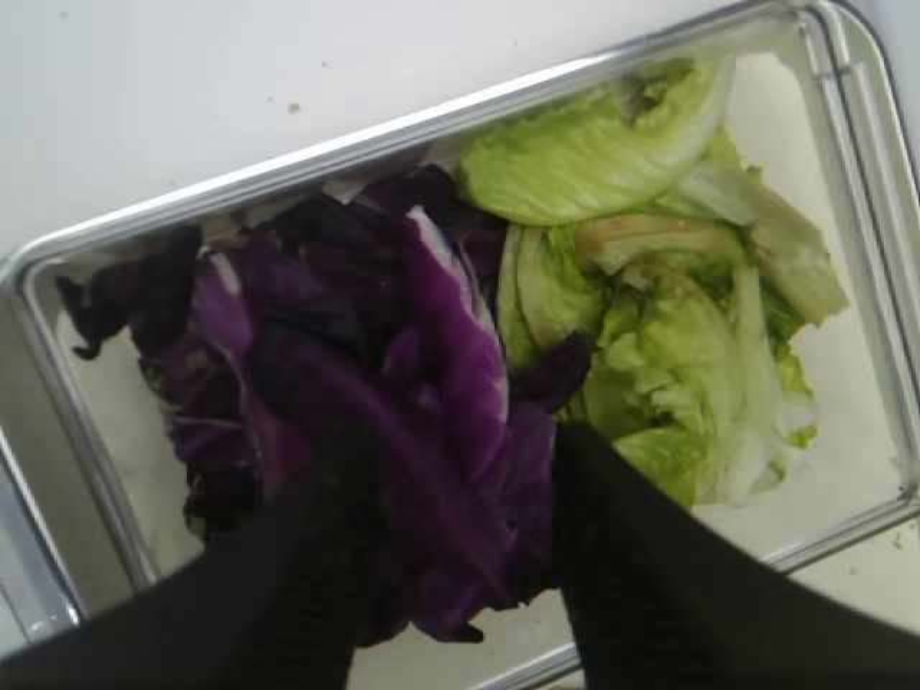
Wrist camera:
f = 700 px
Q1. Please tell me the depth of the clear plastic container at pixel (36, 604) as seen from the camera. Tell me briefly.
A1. 19.6 cm, roughly.

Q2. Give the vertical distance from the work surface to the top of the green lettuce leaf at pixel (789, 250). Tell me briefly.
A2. Its top is 3.7 cm up.

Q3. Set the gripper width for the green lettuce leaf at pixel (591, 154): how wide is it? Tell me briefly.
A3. Maybe 3.2 cm.

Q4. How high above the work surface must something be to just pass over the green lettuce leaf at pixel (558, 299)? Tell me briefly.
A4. Its top is 2.4 cm up.

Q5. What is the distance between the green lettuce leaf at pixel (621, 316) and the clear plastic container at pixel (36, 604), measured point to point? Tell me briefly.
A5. They're about 18.0 cm apart.

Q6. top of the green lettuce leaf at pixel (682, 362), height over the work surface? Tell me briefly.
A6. It reaches 3.4 cm.

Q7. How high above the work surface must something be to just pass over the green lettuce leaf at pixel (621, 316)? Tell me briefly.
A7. Its top is 2.6 cm up.

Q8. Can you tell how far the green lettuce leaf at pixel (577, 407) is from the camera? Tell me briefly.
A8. It's 20.0 cm away.

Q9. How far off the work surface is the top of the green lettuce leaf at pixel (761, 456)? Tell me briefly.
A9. Its top is 2.9 cm up.

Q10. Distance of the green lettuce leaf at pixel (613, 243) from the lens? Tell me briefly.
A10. It's about 18.4 cm away.

